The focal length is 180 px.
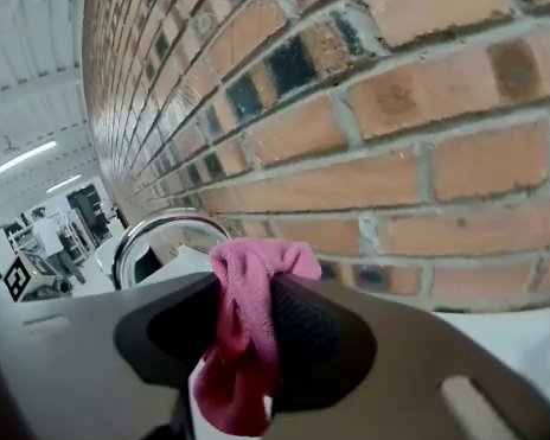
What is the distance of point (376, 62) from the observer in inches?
3.69

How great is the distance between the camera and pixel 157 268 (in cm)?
177.3

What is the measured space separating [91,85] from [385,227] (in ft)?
5.468

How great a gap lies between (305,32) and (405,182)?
151 millimetres

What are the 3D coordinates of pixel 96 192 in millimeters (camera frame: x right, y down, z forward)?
(-3819, -417, 2733)

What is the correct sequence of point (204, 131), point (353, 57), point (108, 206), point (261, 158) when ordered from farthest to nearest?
point (108, 206), point (204, 131), point (261, 158), point (353, 57)

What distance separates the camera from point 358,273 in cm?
21.7

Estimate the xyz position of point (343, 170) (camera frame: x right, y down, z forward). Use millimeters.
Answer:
(64, -44, 160)

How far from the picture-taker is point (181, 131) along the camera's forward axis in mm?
268

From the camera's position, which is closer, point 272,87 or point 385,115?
point 385,115

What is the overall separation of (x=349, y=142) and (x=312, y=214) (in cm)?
9.1

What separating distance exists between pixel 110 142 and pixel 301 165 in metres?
1.288

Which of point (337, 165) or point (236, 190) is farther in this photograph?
point (236, 190)

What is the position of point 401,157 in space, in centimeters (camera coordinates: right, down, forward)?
(10.3, -4.5, 12.6)

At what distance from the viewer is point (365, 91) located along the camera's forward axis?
0.366 feet

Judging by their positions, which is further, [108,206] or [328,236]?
[108,206]

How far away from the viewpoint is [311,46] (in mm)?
107

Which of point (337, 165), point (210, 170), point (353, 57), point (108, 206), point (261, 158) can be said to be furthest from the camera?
point (108, 206)

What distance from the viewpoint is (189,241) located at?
0.580 meters

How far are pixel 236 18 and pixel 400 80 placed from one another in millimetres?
172

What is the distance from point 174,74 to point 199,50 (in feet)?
0.264

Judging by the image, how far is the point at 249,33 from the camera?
0.391 feet

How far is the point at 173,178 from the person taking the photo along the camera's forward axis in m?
0.392
